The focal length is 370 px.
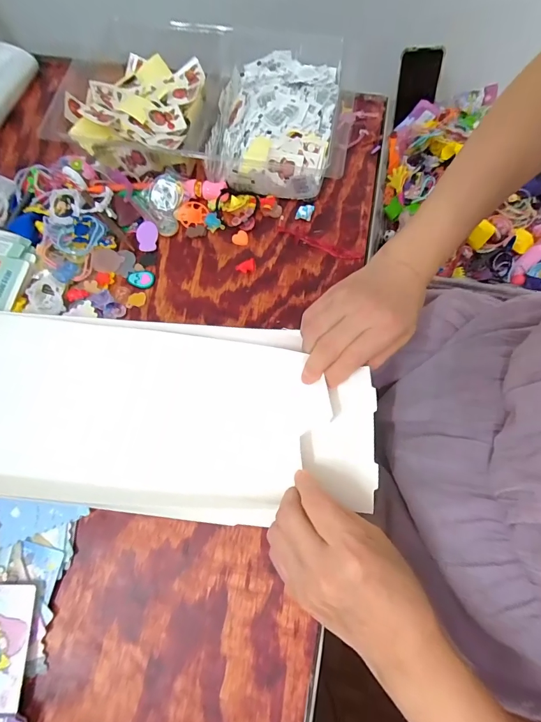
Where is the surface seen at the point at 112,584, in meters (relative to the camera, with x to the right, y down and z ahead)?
(-0.131, 0.185, 0.304)

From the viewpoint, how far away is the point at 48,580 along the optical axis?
0.30 metres

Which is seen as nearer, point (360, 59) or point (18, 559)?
point (18, 559)

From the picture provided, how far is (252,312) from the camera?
1.249 ft

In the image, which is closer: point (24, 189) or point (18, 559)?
point (18, 559)

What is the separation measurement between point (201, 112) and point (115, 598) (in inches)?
19.57

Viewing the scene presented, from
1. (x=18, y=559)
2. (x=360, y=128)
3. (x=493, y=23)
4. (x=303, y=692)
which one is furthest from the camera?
(x=493, y=23)

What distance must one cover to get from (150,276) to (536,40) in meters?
1.10

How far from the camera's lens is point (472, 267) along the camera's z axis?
0.62 m

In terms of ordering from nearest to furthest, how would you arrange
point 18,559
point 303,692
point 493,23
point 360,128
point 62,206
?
point 303,692 → point 18,559 → point 62,206 → point 360,128 → point 493,23

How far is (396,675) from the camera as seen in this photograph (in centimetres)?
23.3

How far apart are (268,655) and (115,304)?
34.2 centimetres

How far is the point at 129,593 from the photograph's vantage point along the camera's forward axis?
0.30 m

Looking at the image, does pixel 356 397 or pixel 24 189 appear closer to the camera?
pixel 356 397

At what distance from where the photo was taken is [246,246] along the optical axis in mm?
404

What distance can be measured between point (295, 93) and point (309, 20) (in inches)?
22.69

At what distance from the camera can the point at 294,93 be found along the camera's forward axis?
1.389 feet

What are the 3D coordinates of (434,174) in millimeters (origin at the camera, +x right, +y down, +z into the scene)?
(297, -336, 664)

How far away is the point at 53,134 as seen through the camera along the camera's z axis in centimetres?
39.4

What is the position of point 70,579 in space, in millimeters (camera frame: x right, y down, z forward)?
(-167, 182, 306)

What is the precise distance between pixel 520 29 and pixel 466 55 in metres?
0.11

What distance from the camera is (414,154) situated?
26.57 inches

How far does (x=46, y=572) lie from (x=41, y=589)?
0.01 meters
